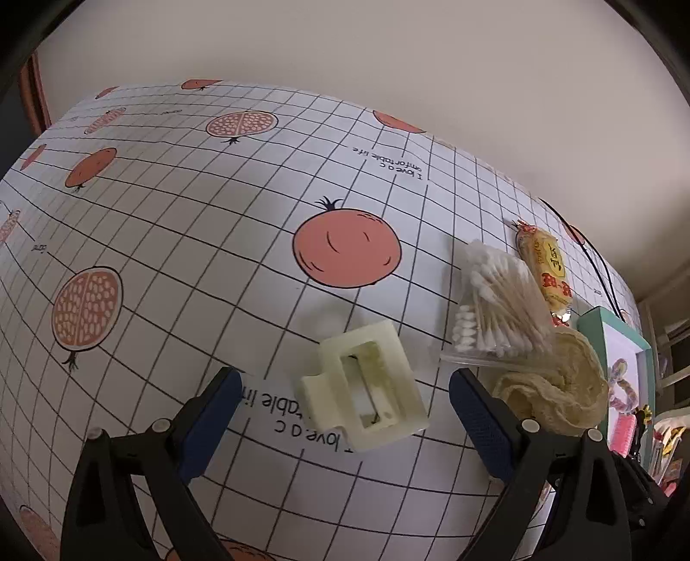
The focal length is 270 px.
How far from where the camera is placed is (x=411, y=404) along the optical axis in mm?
99

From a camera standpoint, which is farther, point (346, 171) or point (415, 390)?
point (346, 171)

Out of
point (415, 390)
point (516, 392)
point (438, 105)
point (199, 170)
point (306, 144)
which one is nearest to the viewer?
point (415, 390)

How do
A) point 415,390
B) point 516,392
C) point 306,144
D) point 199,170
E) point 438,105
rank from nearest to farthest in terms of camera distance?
1. point 415,390
2. point 516,392
3. point 199,170
4. point 306,144
5. point 438,105

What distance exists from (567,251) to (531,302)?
0.198 m

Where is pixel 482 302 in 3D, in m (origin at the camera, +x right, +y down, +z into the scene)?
(0.082, 0.004, 0.143)

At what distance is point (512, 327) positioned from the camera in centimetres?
13.4

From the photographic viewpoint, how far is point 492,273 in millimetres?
148

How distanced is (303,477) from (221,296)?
10.3 cm

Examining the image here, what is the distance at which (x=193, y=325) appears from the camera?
0.124 meters

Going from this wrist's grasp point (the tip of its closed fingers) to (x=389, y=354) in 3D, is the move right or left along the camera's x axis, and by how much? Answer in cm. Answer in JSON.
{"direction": "right", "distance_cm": 1.9}

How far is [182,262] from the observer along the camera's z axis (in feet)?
0.449

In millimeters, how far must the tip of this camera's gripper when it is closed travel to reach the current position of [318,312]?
31

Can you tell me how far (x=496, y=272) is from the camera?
0.488 ft

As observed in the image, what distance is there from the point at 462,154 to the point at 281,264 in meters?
0.258

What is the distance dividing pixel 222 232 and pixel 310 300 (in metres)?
0.072

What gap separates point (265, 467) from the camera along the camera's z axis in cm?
10.2

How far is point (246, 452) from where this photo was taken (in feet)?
0.338

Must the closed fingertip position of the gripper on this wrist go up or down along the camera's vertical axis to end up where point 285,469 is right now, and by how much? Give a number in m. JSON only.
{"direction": "down", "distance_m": 0.047}

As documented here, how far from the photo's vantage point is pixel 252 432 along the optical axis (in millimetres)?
108

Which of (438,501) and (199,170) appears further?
(199,170)

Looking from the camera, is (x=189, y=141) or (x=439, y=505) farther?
(x=189, y=141)

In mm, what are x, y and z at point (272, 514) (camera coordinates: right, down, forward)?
(-34, 104, 91)

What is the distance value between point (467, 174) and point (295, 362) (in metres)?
0.255

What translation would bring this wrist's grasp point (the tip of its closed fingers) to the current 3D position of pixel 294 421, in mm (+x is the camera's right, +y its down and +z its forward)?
(-23, 25, -16)

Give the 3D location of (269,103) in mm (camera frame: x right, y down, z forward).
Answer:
(-85, -218, 235)

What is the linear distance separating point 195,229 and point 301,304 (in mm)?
88
